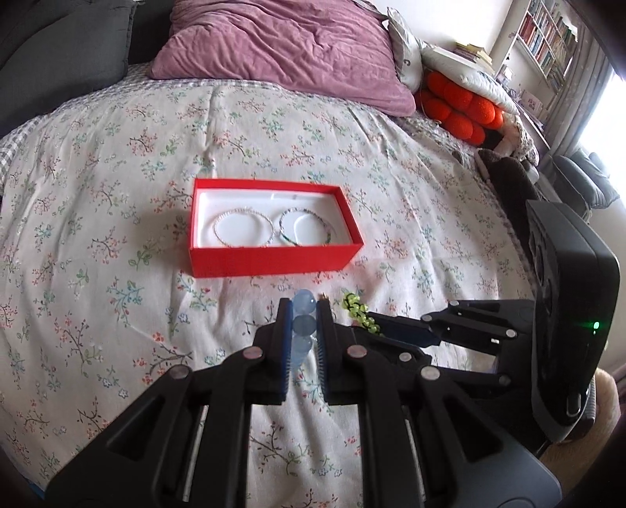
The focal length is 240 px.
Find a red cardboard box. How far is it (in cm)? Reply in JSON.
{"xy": [211, 260], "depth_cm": 21.3}
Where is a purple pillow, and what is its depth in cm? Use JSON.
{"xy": [318, 46], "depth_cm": 50.9}
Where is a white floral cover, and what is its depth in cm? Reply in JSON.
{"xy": [103, 306], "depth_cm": 17.8}
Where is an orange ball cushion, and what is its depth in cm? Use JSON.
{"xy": [459, 97], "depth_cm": 62.1}
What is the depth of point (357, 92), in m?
0.590
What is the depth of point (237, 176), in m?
0.327
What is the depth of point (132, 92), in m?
0.351
